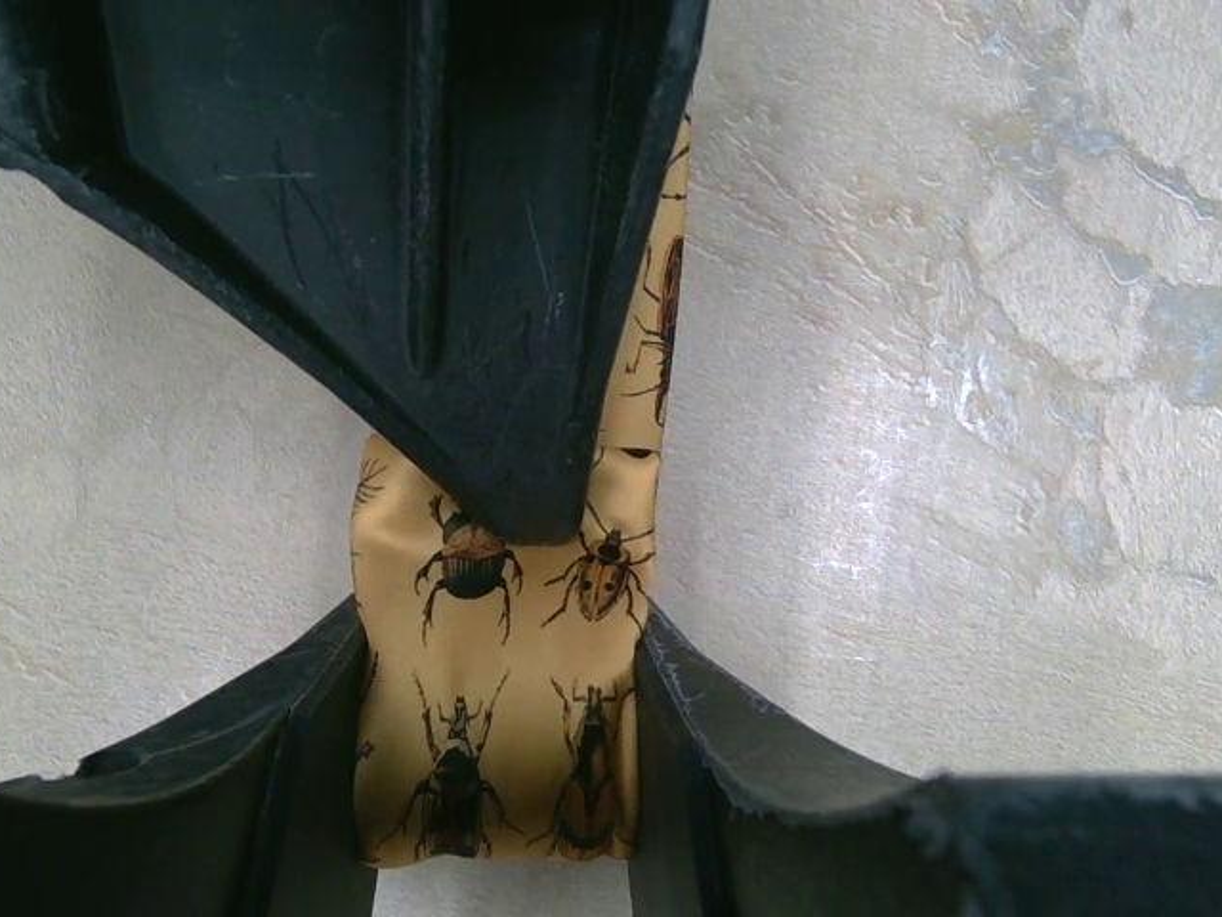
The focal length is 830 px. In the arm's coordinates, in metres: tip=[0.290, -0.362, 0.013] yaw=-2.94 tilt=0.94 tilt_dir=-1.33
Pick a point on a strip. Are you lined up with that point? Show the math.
Strip: pixel (495, 778)
Going straight down, the gripper lands at: (508, 597)
Gap right in the picture ≈ 0.002 m
Gap up in the picture ≈ -0.022 m
Picture right, in the arm's axes = (cos(yaw), sin(yaw)) = (cos(-2.94), sin(-2.94)) = (-0.980, -0.200)
Picture up, in the arm's axes = (-sin(yaw), cos(yaw)) = (0.200, -0.980)
Move = gap right * picture right + gap up * picture up = 0.002 * (-0.980, -0.200) + (-0.022) * (0.200, -0.980) = (-0.006, 0.021) m
New position = tip + move = (0.290, -0.362) + (-0.006, 0.021) = (0.284, -0.341) m
Length of the move = sqrt((-0.006)^2 + 0.021^2) = 0.022 m
Lined up (within 0.02 m)? 0.022 >= 0.02, so no
